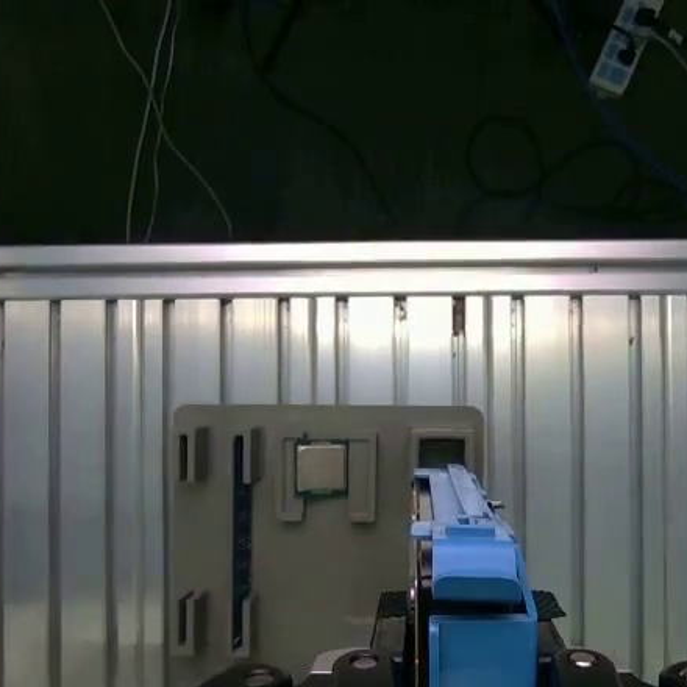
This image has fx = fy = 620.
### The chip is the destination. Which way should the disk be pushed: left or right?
Left

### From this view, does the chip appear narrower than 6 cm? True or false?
True

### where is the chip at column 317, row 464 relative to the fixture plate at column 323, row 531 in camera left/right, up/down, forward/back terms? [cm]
Left 0.3 cm; up 4.6 cm; back 0.8 cm

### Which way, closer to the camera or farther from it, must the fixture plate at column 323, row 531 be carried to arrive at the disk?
Closer

